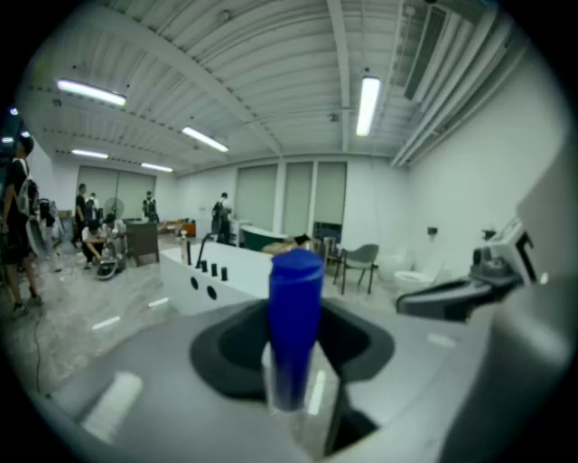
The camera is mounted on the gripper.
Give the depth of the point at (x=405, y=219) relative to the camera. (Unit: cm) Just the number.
266.2

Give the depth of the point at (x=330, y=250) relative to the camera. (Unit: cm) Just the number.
255.3

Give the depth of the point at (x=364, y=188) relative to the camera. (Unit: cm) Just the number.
297.5

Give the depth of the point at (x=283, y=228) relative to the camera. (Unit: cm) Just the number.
384.1

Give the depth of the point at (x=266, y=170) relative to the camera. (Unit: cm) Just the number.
389.7

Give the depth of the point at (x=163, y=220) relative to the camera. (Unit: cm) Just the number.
471.9

